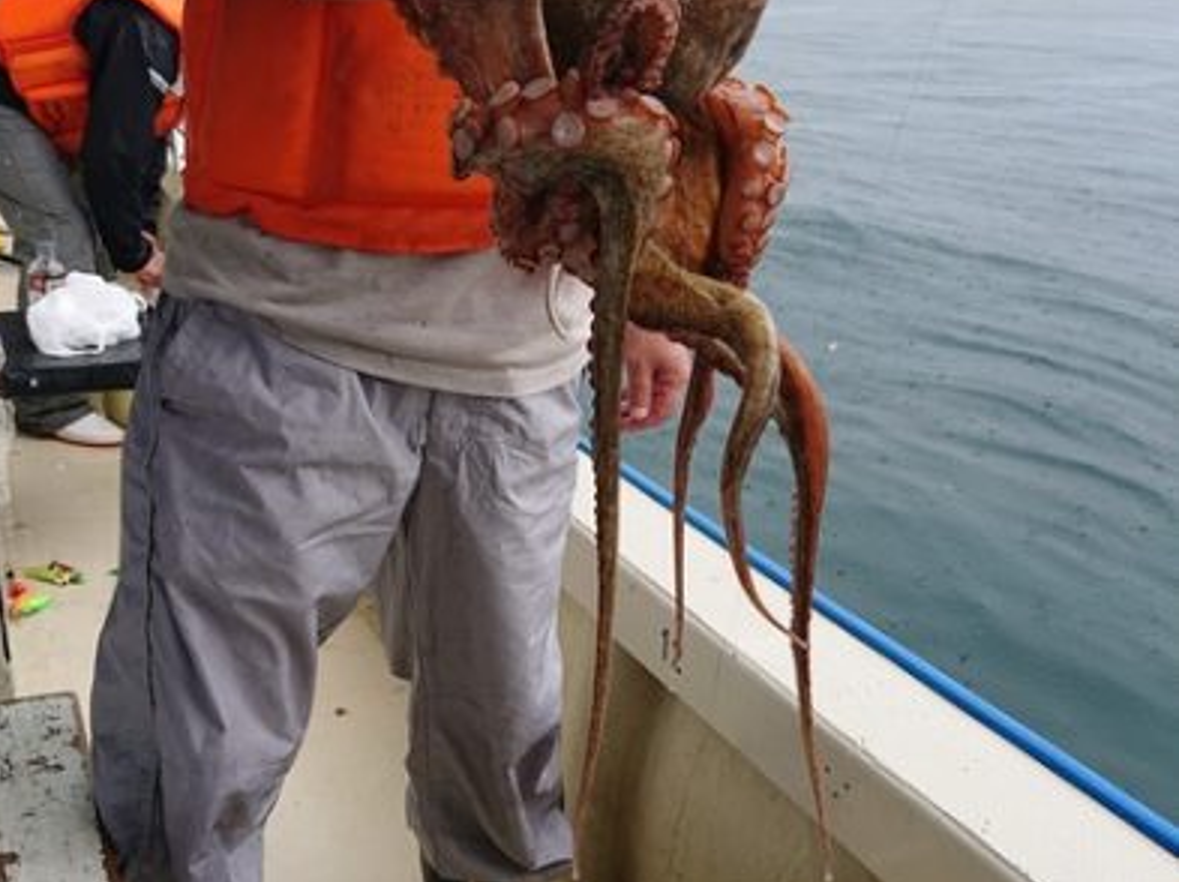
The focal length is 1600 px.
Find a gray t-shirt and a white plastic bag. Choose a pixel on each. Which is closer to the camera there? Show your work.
Gray t-shirt: pixel (319, 283), depth ≈ 126.1 cm
White plastic bag: pixel (82, 316), depth ≈ 260.1 cm
Comparison: 126.1 < 260.1
Closer: gray t-shirt
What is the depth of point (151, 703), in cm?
129.8
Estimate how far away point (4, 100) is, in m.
2.98
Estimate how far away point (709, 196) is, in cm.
89.3
